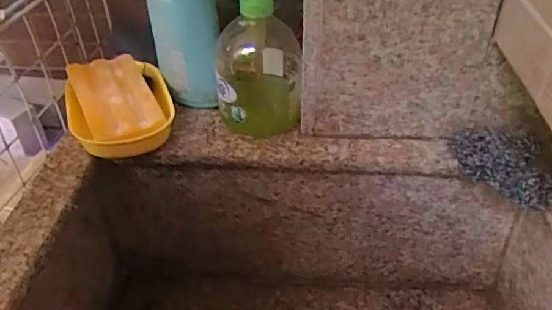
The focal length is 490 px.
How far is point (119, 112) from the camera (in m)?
0.46
